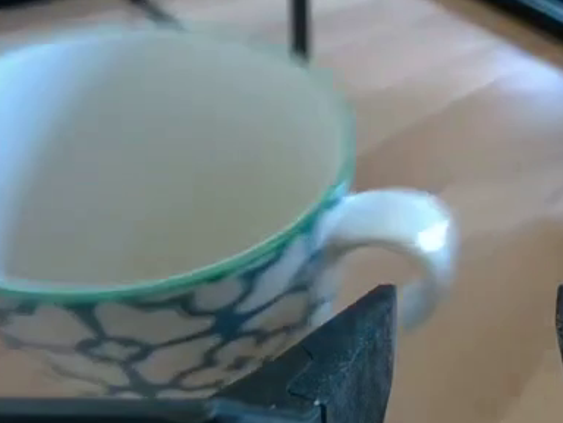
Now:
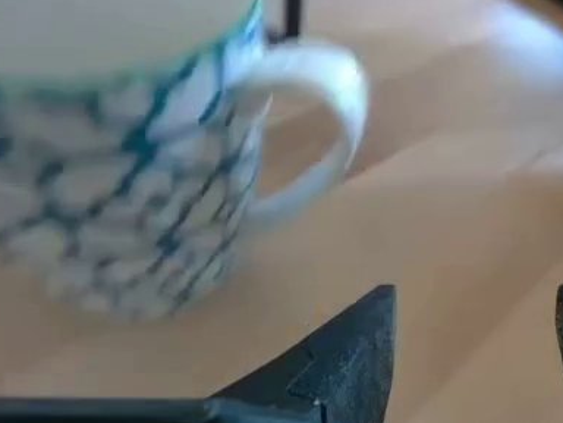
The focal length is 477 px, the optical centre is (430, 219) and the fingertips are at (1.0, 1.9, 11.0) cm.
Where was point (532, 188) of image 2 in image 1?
[550, 233]
